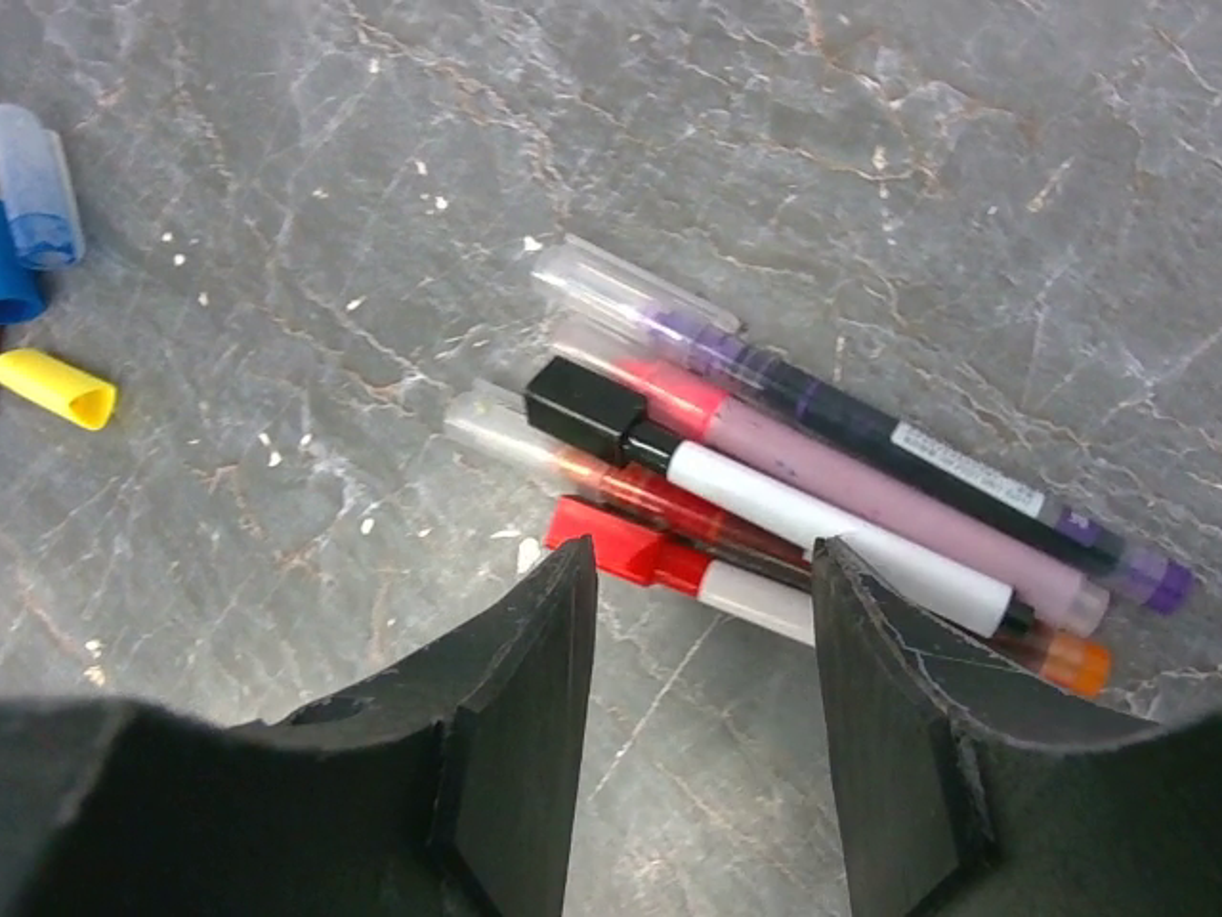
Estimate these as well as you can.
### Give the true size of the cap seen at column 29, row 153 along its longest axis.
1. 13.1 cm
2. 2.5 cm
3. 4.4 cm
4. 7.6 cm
3.

